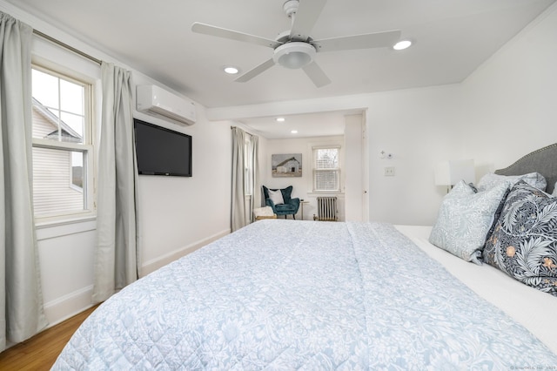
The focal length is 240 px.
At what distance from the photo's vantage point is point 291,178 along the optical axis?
6.46 m

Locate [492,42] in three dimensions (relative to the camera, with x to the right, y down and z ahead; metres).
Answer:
(1.85, -1.24, 2.05)

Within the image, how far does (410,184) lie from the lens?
309 cm

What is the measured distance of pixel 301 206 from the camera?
6.33 m

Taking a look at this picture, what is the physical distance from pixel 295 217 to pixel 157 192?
400cm

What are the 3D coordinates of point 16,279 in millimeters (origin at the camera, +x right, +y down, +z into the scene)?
(-1717, 620, 1554)

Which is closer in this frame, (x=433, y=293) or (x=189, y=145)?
(x=433, y=293)

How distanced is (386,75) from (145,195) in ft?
10.1

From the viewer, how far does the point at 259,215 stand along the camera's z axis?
540 cm

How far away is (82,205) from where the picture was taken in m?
2.16

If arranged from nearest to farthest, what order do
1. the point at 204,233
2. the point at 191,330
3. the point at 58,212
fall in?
the point at 191,330, the point at 58,212, the point at 204,233

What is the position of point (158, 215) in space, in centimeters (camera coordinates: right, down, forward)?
(-147, 37, 291)

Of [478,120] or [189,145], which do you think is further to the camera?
[189,145]

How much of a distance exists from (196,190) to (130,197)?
1311mm

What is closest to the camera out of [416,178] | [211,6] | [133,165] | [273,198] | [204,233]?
[211,6]

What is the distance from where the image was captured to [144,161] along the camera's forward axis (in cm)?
262

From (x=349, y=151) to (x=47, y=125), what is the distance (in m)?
3.84

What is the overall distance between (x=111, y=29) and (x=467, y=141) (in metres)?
3.81

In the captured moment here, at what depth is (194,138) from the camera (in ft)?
11.6

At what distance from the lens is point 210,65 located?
2.46m

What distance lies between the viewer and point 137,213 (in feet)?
7.97

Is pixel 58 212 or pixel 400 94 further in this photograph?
pixel 400 94

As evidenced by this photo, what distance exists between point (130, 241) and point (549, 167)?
3.30 meters
